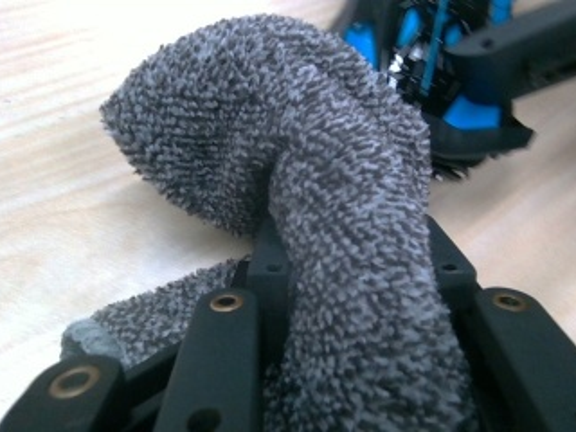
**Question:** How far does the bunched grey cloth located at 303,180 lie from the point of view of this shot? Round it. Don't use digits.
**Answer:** seven centimetres

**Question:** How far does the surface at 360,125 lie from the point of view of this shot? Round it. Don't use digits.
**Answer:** eight centimetres

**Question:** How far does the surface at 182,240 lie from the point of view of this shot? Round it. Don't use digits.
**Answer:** twelve centimetres

